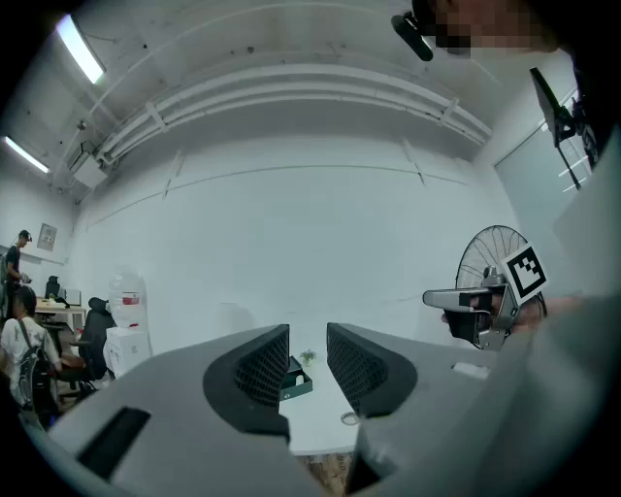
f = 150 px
In camera coordinates, the point at (x=267, y=257) has a depth of 0.948 metres.
Out of the point at (x=430, y=169) and the point at (x=178, y=224), closest to the camera is the point at (x=178, y=224).
The picture puts the point at (x=353, y=284) at a depth of 0.907 metres.
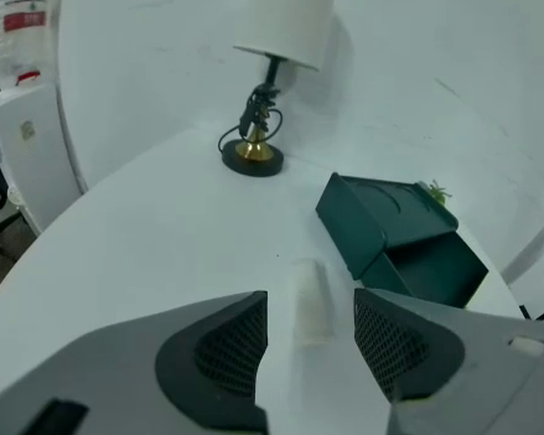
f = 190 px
In camera coordinates, the point at (x=150, y=290) has a depth of 0.189 metres.
Out of the point at (x=249, y=122) and the point at (x=160, y=150), closest to the camera is the point at (x=249, y=122).
The picture puts the point at (x=342, y=158) at a depth of 0.440 metres.
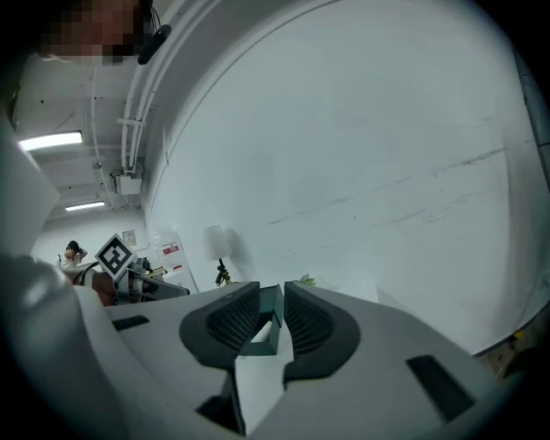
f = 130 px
In camera coordinates, the point at (x=338, y=242) has a depth of 0.413 metres.
Out of the point at (x=296, y=243) and the point at (x=239, y=186), closest to the camera is the point at (x=296, y=243).
The picture puts the point at (x=275, y=239) at a depth of 0.555 metres.
